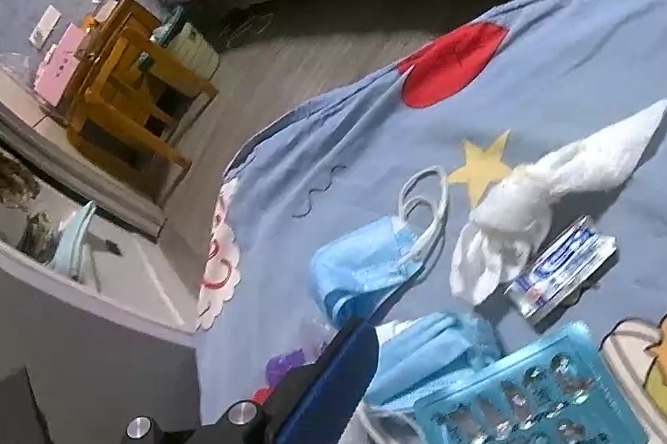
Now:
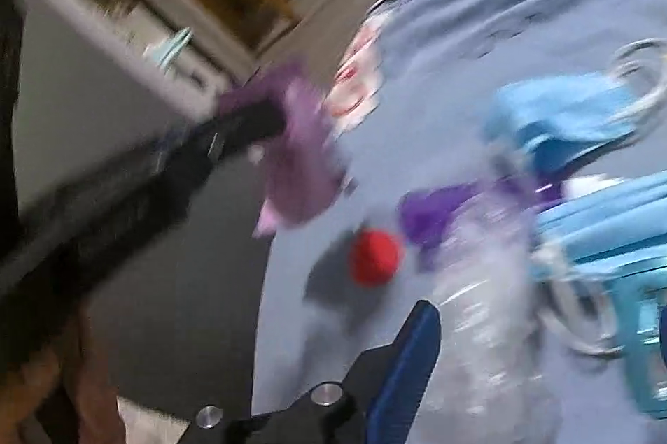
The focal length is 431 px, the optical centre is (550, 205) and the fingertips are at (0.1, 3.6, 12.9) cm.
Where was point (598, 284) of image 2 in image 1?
[406, 416]
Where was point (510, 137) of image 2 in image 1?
[323, 303]
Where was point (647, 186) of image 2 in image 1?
[422, 329]
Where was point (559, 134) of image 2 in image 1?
[360, 290]
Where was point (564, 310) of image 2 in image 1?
[395, 437]
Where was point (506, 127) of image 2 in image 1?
[318, 295]
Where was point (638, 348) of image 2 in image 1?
out of view
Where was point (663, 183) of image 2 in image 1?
[433, 324]
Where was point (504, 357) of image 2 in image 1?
out of view
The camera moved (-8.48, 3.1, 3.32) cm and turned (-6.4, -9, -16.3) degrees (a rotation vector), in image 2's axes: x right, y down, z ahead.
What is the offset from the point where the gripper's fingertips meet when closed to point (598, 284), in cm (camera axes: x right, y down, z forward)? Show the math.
Same point in image 1: (406, 416)
Lens distortion: too large to triangulate
Estimated depth ≈ 17.6 cm
Right of the camera = (x - centre x) × depth / focal length = (598 - 550) × 17.6 / 431 = 2.0 cm
Down from the camera = (y - centre y) × depth / focal length = (284 - 205) × 17.6 / 431 = 3.2 cm
From the fingertips = (right, down, depth) - fingertips = (2.0, 3.2, 17.6) - (0.1, 3.6, 12.9) = (1.9, -0.4, 4.7) cm
Between the fingers? no
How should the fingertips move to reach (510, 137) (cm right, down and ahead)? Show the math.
Same point in image 1: (323, 303)
Lens distortion: too large to triangulate
Estimated depth ≈ 20.9 cm
Right of the camera = (x - centre x) × depth / focal length = (510 - 550) × 20.9 / 431 = -1.9 cm
Down from the camera = (y - centre y) × depth / focal length = (137 - 205) × 20.9 / 431 = -3.3 cm
From the fingertips = (right, down, depth) - fingertips = (-1.9, -3.3, 20.9) - (0.1, 3.6, 12.9) = (-2.0, -6.9, 8.0) cm
Between the fingers? no
